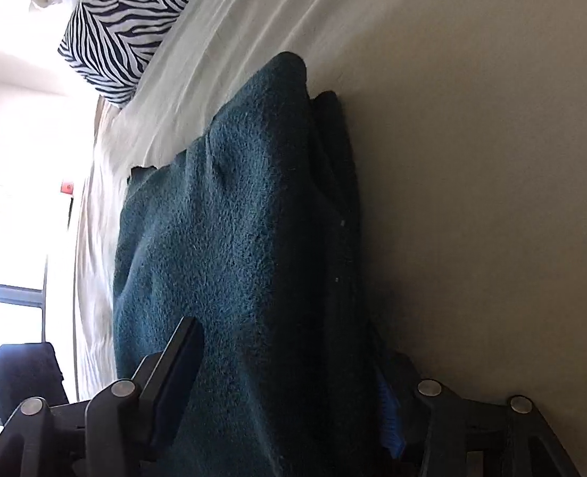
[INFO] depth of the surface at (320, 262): 11.4 cm
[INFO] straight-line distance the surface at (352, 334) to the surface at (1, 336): 300.5 cm
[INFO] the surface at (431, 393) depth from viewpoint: 7.4 cm
